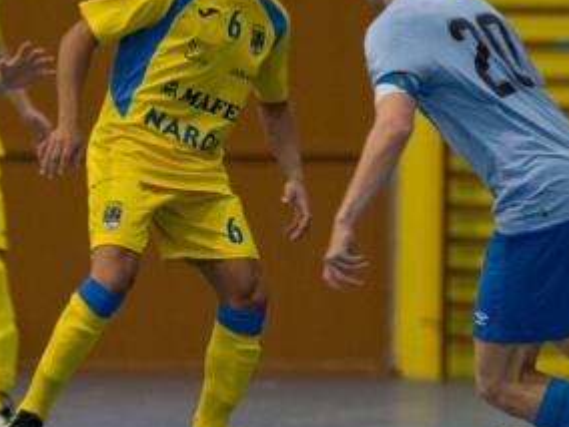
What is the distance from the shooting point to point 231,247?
18038 mm

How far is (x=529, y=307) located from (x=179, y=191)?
9.73 feet

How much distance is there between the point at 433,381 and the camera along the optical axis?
32741 mm

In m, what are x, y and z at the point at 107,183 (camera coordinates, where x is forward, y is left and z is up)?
(18.05, 0.57, 0.10)

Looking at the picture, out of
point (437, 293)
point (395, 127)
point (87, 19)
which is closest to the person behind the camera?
point (395, 127)

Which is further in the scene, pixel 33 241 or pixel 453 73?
pixel 33 241

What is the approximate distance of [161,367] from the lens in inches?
1323

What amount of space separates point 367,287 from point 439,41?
60.4ft

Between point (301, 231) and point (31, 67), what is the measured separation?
1.11 m

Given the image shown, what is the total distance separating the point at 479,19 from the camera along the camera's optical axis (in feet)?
51.0

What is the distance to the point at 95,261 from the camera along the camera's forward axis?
18.1 m

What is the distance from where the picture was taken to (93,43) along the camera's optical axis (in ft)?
58.9

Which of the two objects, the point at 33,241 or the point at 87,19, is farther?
the point at 33,241

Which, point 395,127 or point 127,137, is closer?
point 395,127

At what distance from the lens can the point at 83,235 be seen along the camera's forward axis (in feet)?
111

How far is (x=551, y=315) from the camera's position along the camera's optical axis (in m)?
15.2

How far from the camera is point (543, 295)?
50.0ft

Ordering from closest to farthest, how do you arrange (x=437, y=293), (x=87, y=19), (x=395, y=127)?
1. (x=395, y=127)
2. (x=87, y=19)
3. (x=437, y=293)

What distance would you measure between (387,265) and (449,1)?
59.3 feet

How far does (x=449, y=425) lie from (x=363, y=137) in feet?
30.0

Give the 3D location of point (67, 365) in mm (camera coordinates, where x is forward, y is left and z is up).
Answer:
(17689, 682, -477)

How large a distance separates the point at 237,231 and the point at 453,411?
8799 mm

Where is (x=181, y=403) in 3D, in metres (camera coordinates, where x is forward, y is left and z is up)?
(27.68, 0.51, -0.93)
